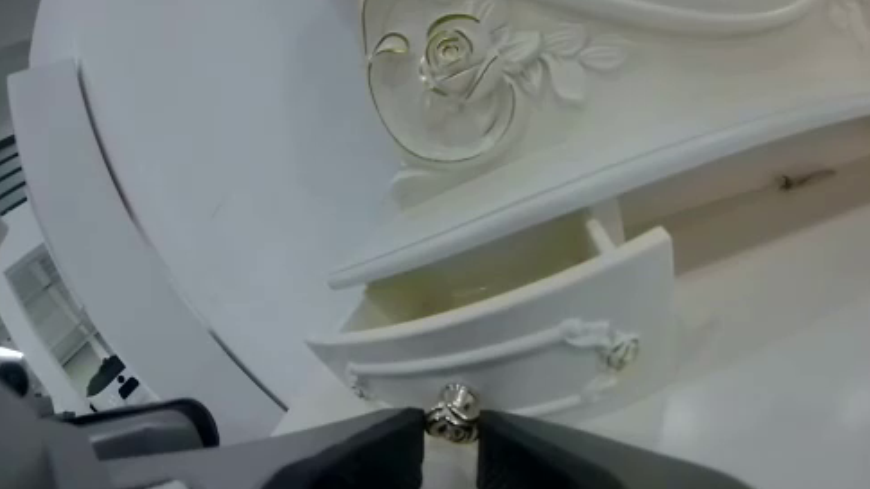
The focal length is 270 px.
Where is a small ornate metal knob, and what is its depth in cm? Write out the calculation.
Pixel: (453, 417)
Endpoints: (452, 383), (452, 441)
Size in pixels = 441 - 383 = 58 px
Physical size ≈ 2.0 cm
Depth = focal length * physical size / size in pixels = 270 * 2.0 / 58 = 9.3 cm
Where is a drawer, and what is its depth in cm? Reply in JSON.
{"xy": [552, 322], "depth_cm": 7.5}
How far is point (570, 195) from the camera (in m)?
0.101
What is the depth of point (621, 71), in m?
0.157
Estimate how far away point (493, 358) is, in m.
0.085
